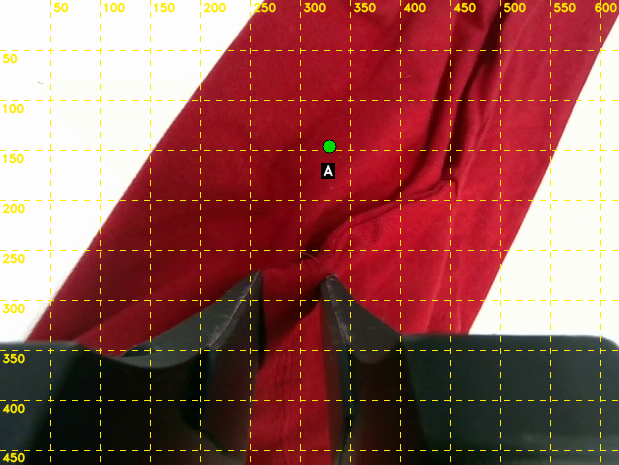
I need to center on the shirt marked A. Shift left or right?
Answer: right
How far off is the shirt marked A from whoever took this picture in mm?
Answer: approx. 174 millimeters
